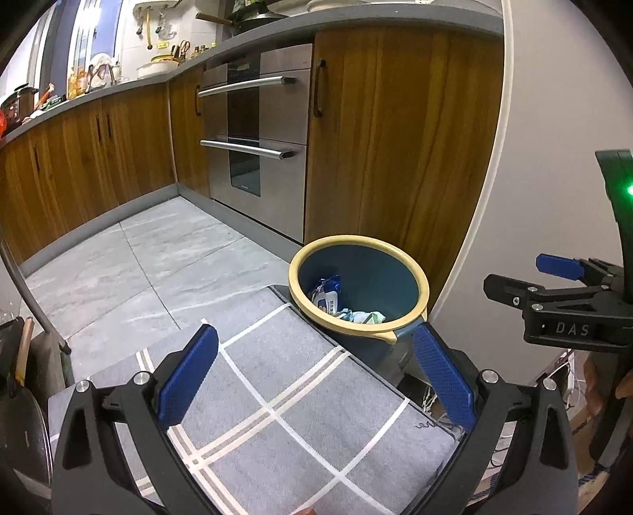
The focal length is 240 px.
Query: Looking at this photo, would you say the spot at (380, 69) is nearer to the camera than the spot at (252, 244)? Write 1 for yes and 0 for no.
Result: 1
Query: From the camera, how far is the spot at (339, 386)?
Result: 0.293 metres
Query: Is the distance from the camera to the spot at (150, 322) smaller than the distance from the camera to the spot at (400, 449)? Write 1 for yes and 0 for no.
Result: 0
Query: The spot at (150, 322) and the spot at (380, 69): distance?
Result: 0.896 metres
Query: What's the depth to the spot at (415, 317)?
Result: 0.352 metres
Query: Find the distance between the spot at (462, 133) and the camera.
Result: 0.338 metres
